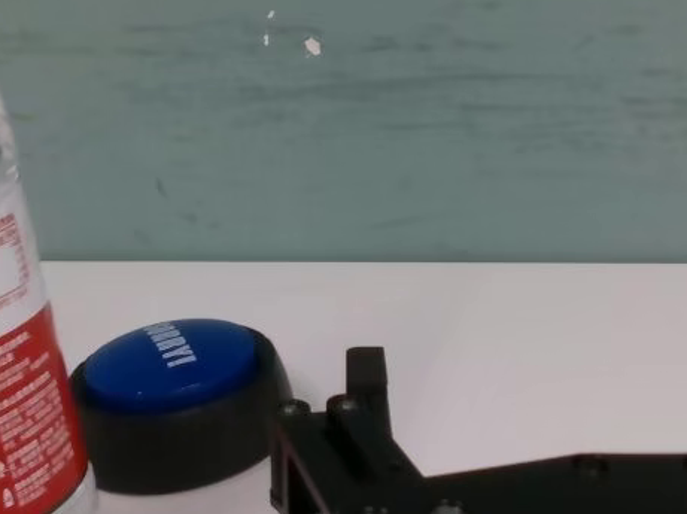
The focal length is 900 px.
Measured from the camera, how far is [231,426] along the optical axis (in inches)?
12.61

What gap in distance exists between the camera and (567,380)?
0.369 meters

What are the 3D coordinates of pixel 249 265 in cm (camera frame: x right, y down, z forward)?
(-5.6, 0.5, 53.2)

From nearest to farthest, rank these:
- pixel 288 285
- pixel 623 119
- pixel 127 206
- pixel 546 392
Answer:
pixel 546 392
pixel 623 119
pixel 288 285
pixel 127 206

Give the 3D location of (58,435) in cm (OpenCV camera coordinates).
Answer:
(-7.8, 4.9, 25.0)

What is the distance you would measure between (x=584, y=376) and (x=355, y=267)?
17.3 cm

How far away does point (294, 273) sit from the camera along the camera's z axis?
1.677ft

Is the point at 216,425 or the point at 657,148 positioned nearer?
the point at 216,425

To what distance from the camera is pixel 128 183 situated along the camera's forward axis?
1.785 feet

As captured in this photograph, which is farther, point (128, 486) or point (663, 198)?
point (663, 198)

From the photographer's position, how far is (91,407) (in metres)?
0.326

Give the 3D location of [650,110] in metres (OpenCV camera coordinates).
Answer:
(0.152, -0.073, 0.450)

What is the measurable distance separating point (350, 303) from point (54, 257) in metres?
0.222

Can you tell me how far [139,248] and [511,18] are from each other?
0.263 metres

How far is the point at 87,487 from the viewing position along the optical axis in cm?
26.7

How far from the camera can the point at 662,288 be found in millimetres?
443

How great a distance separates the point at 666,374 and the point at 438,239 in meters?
0.168

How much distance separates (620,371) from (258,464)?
15.2 cm

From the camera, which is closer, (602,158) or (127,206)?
(602,158)

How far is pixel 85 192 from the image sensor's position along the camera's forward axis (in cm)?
55.4

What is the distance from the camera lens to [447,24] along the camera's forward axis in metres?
0.459

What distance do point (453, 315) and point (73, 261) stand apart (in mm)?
262

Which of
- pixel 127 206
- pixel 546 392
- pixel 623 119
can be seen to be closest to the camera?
pixel 546 392
